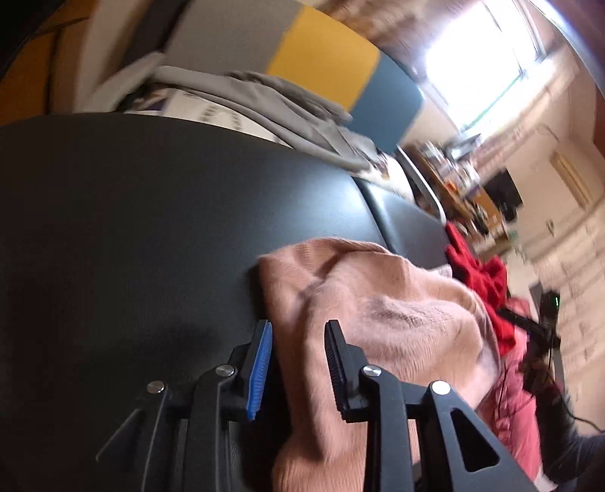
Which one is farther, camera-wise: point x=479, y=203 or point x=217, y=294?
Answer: Point x=479, y=203.
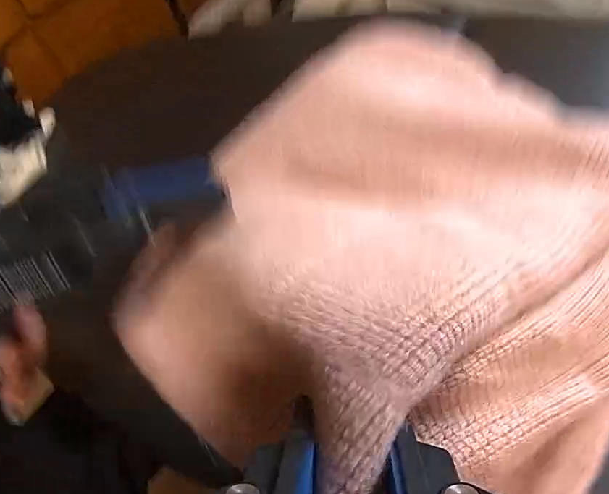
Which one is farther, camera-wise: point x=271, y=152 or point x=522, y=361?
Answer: Point x=271, y=152.
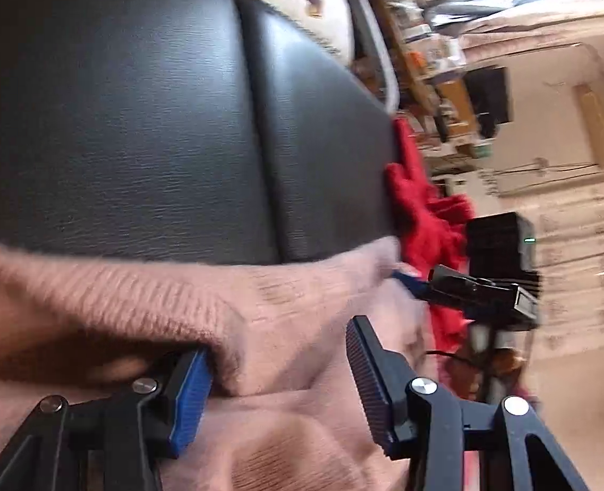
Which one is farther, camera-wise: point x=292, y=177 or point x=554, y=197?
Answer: Point x=554, y=197.
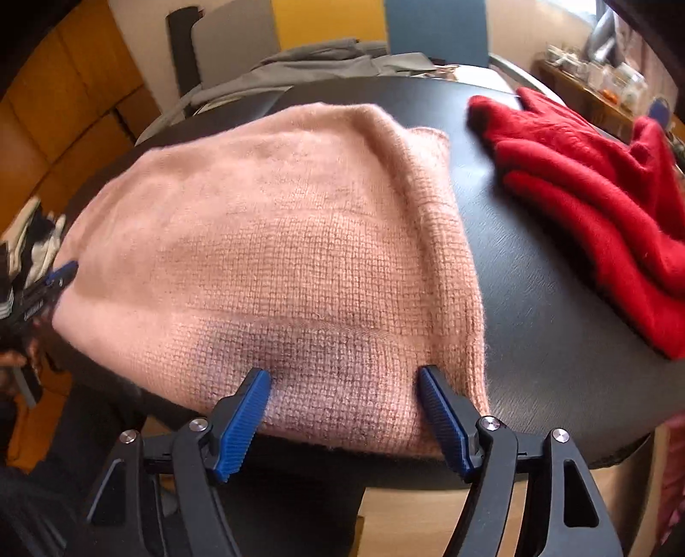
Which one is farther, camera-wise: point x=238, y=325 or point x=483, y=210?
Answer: Point x=483, y=210.
